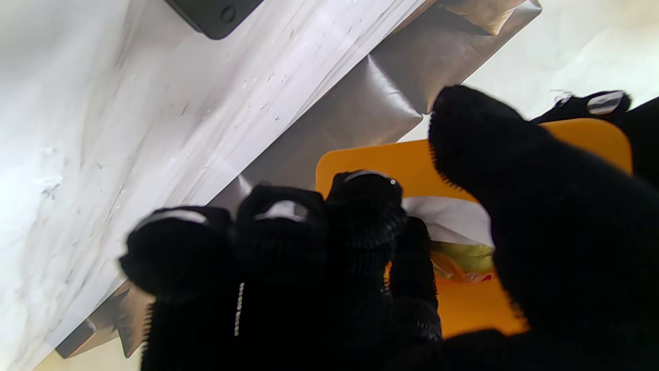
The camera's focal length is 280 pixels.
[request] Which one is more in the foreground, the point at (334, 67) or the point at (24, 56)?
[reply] It's the point at (24, 56).
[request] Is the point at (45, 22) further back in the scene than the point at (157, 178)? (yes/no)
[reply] no
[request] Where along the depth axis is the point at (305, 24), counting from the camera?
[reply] The point at (305, 24) sits about 301 mm away.
